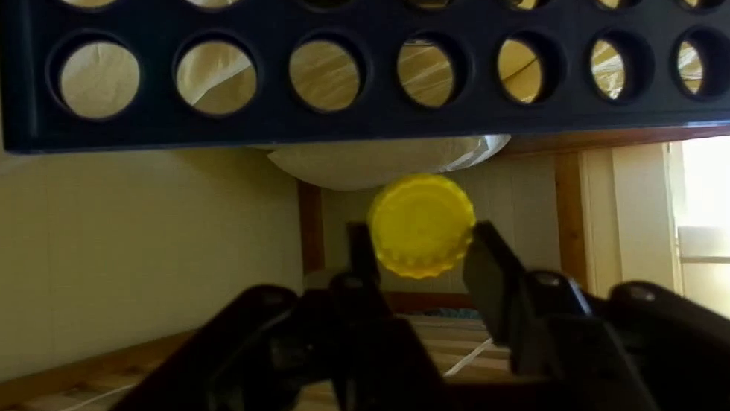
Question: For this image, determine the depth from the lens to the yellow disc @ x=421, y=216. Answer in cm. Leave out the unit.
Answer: 16.5

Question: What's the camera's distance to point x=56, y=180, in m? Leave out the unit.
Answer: 1.420

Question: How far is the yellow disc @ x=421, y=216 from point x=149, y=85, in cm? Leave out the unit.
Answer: 8.9

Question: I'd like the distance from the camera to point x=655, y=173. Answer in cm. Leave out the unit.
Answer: 157.4

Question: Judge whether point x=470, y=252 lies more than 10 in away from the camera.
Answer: no

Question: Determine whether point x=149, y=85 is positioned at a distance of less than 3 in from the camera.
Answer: no

